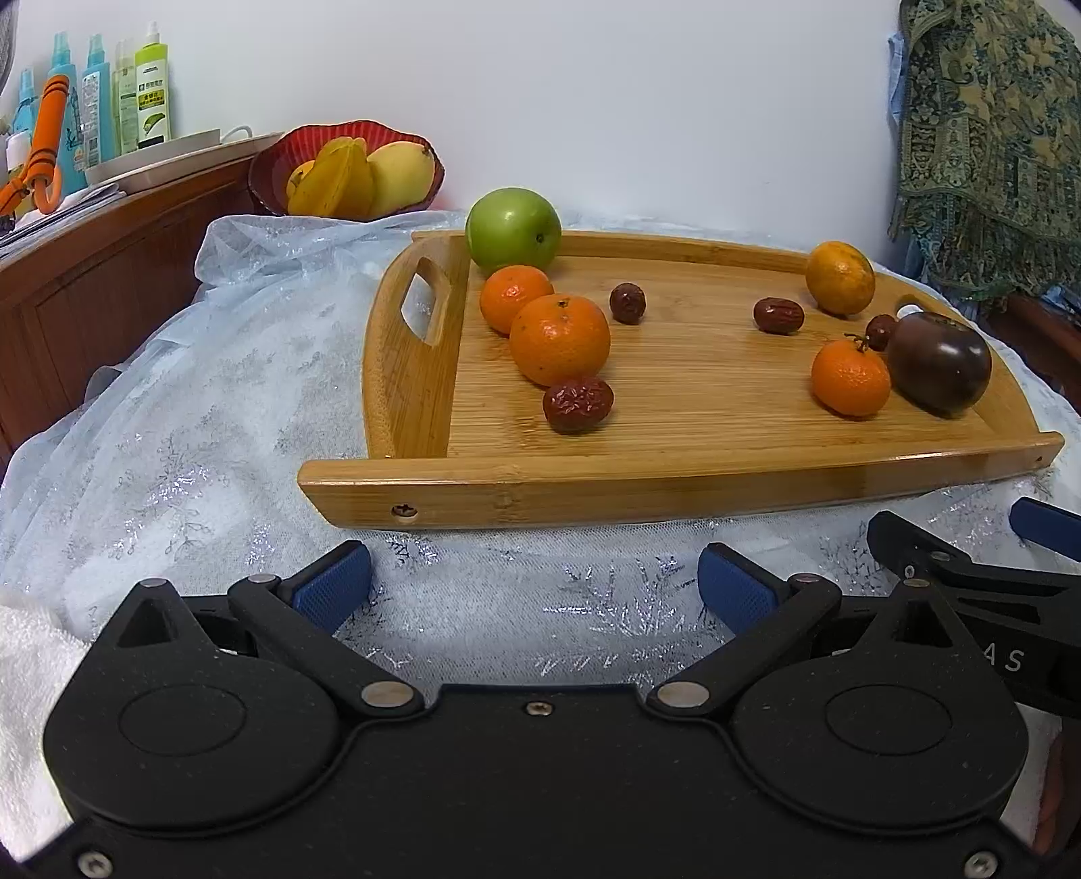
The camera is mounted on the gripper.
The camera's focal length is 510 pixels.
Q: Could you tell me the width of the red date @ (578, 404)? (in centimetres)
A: 1.9 centimetres.
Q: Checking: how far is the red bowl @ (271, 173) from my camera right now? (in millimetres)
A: 452 millimetres.
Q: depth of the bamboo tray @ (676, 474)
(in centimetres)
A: 14.8 centimetres.
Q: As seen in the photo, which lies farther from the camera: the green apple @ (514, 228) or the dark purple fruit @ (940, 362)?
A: The green apple.
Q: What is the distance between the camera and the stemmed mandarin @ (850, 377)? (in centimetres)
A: 19.3 centimetres.
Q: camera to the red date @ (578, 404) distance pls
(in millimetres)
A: 180 millimetres.
